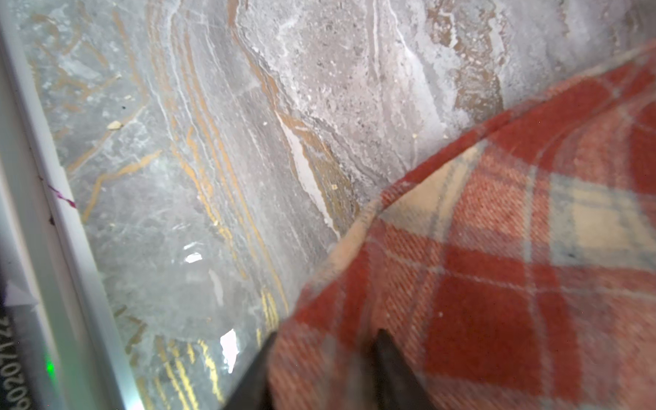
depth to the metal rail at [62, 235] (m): 0.102
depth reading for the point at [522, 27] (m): 0.147
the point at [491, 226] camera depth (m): 0.110
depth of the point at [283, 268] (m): 0.107
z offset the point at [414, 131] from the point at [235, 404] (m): 0.064
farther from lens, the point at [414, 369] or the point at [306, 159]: point at [306, 159]
